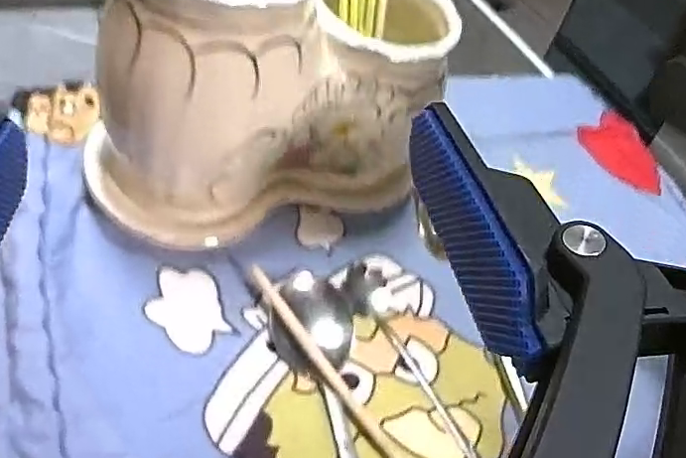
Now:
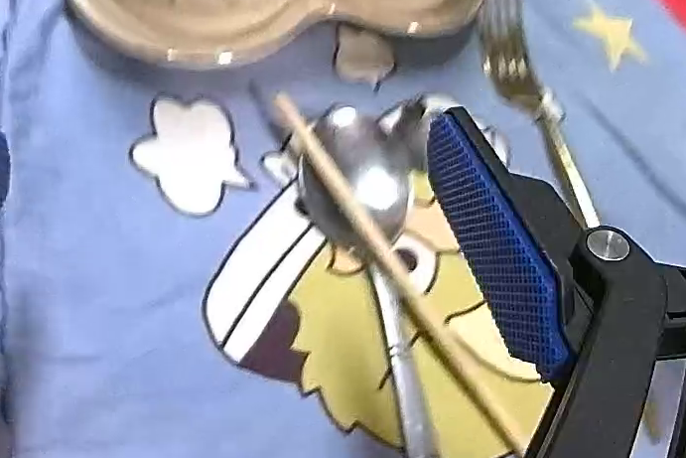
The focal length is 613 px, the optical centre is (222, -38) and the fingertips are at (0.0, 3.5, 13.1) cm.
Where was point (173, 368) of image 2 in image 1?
out of view
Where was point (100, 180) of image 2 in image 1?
[122, 330]
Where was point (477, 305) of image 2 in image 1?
[405, 411]
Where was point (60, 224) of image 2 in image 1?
[95, 362]
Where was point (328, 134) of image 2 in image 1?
[289, 294]
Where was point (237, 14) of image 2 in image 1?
[221, 209]
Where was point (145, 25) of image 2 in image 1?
[150, 215]
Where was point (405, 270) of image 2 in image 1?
[349, 389]
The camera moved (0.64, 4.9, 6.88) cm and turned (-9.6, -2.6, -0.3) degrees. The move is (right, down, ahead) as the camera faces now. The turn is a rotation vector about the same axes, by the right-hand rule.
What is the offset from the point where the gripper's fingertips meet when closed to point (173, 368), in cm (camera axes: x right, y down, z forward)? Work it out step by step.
Match in image 1: out of view, so can't triangulate
Depth: about 14.2 cm
Right of the camera: about -1.4 cm
Down from the camera: about 11.2 cm
Offset = (right, down, depth) - fingertips = (-1.4, 11.2, 14.2) - (0.0, 3.5, 13.1) = (-1.4, 7.7, 1.1) cm
Between the fingers? no
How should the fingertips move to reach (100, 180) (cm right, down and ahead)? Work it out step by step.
Match in image 1: (122, 330)
Lens distortion: too large to triangulate
Depth: about 18.7 cm
Right of the camera: about -3.9 cm
Down from the camera: about 7.1 cm
Offset = (right, down, depth) - fingertips = (-3.9, 7.1, 18.7) - (0.0, 3.5, 13.1) = (-3.9, 3.6, 5.6) cm
Between the fingers? no
